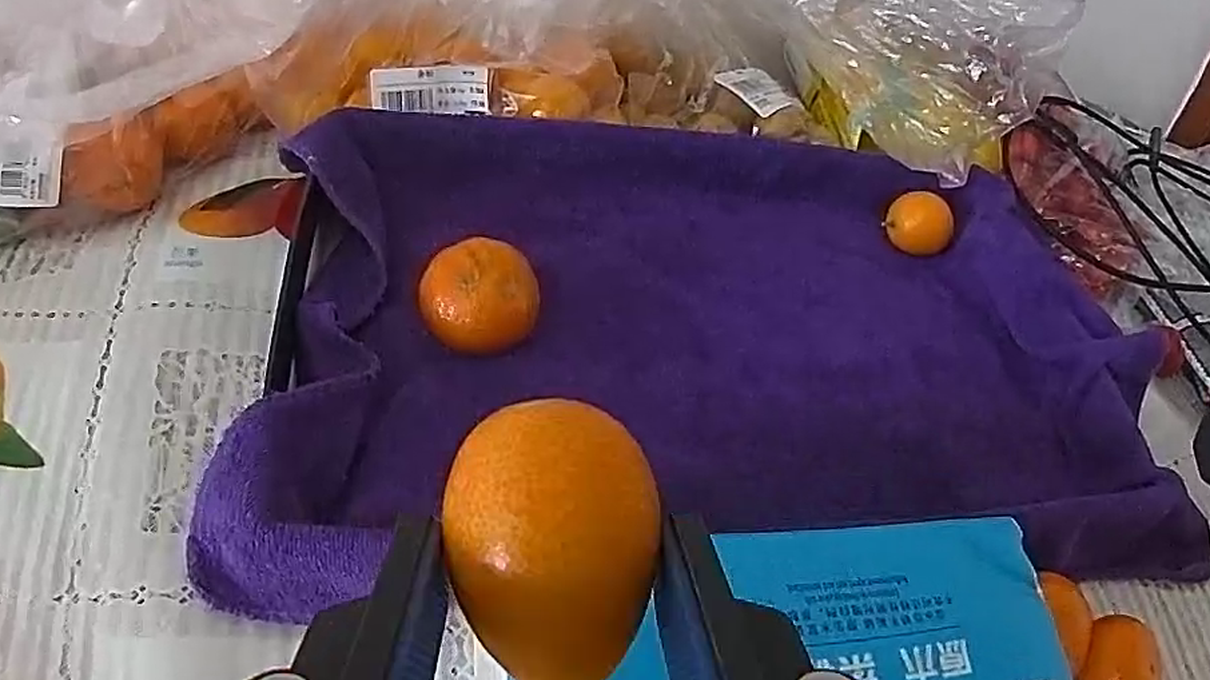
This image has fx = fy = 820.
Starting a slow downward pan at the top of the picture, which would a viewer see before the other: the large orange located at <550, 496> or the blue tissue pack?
the large orange
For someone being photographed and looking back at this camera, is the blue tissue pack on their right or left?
left
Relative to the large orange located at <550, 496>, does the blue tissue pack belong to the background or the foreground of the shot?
the background
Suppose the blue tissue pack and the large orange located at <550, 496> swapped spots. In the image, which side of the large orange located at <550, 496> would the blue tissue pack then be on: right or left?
left
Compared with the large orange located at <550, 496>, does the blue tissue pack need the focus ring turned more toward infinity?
yes
